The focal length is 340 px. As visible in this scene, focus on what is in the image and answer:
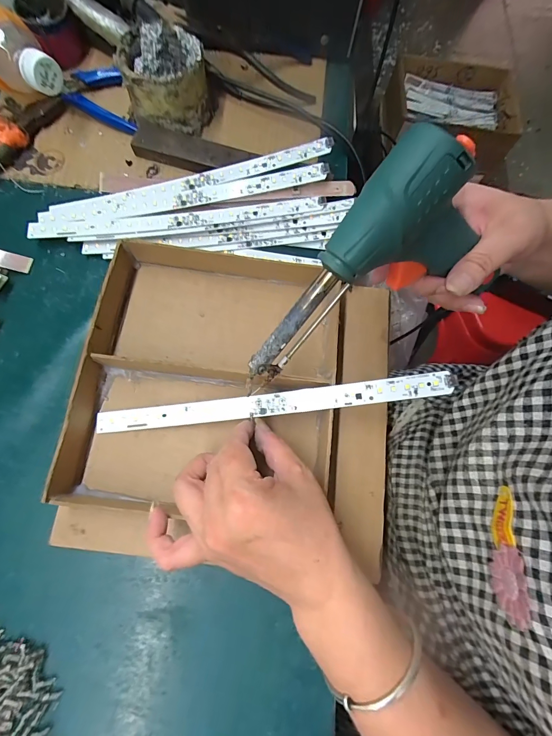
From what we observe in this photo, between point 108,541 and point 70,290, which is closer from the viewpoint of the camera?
point 108,541

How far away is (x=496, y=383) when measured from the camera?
26.3 centimetres

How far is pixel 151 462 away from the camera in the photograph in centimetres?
27.8

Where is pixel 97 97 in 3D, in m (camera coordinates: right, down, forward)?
(-0.198, -0.299, 0.375)

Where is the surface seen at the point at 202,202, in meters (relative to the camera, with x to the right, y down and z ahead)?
(-0.073, -0.163, 0.334)

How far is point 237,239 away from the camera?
1.103 feet

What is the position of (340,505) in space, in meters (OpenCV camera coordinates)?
(0.053, 0.112, 0.277)

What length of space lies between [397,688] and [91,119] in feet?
1.802

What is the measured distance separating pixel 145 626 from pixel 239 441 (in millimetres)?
161

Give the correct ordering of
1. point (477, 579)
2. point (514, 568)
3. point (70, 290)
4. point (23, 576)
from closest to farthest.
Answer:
point (514, 568) → point (477, 579) → point (23, 576) → point (70, 290)

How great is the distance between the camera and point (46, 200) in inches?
13.37

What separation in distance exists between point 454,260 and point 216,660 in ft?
1.075

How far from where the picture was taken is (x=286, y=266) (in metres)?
0.305

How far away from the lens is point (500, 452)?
0.749 feet

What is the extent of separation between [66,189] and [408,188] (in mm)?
342

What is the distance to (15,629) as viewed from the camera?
24.5cm

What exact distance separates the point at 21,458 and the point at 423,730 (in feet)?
1.072

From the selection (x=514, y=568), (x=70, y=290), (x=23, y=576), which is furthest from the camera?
(x=70, y=290)

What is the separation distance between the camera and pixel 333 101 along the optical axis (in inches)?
16.27

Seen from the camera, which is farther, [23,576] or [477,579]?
[23,576]

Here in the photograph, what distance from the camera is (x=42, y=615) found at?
0.819 feet

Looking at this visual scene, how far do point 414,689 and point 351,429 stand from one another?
0.163 meters
